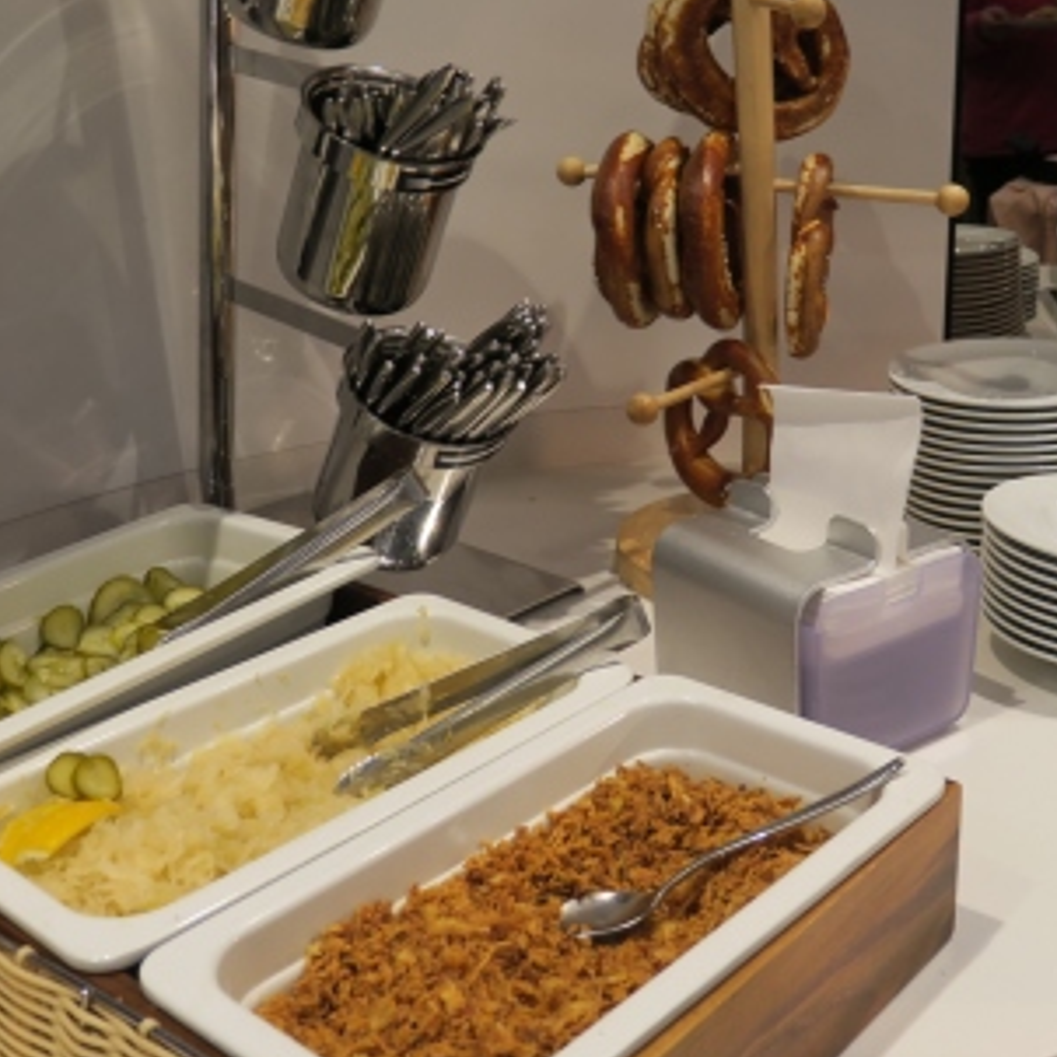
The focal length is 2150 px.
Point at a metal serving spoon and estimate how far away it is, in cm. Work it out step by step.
Location: (645, 904)
Endpoints: (568, 932), (901, 764)
Size in the image = sqrt((901 - 568)**2 + (932 - 764)**2) = 373 px
Physical size ~ 18.1 cm
Distance from the camera = focal length * physical size / size in the image = 2150 * 18.1 / 373 = 104.3 cm
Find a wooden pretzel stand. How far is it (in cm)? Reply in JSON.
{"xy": [754, 180], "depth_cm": 147.3}
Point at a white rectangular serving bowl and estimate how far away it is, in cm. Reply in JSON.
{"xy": [218, 722], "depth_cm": 123.3}
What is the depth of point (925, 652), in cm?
128.5
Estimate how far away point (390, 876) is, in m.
1.066
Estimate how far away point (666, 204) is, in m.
1.458
